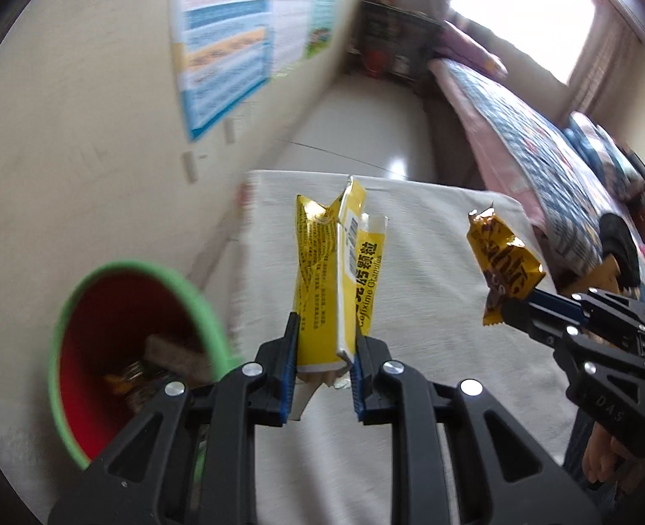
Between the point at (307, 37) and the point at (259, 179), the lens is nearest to the point at (259, 179).
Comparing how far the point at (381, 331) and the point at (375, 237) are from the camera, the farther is the point at (381, 331).
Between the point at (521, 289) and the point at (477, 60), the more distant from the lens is the point at (477, 60).
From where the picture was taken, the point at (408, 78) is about 176.6 cm away.
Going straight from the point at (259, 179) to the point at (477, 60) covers 212.6 cm.
